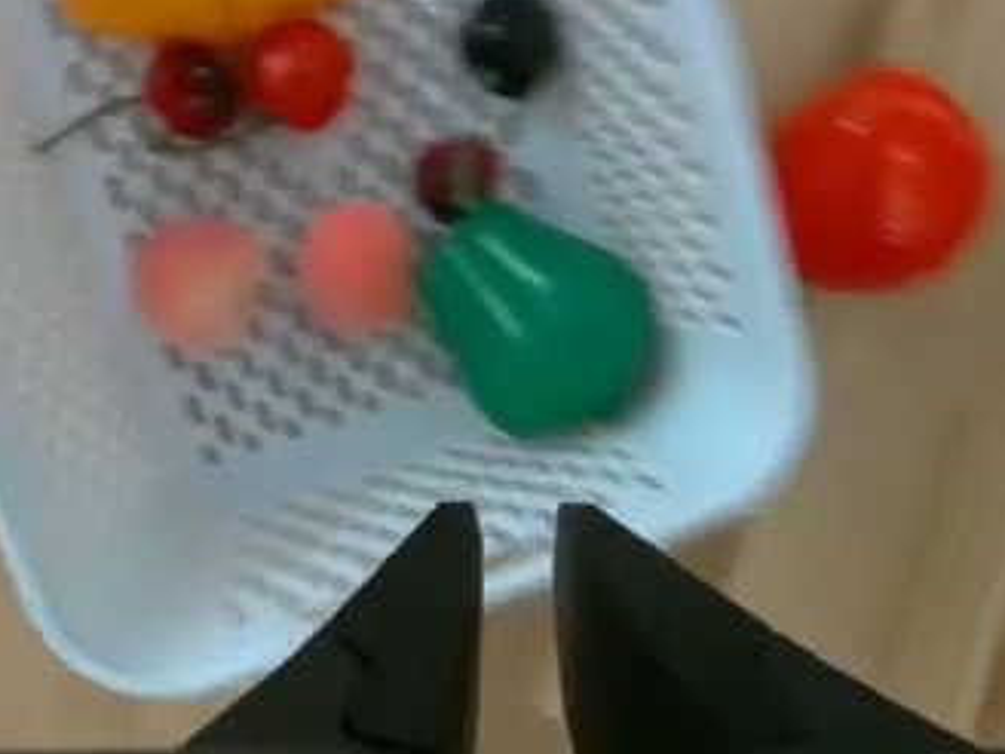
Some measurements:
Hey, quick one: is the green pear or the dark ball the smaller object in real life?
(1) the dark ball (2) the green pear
1
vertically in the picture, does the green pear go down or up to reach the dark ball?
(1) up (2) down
1
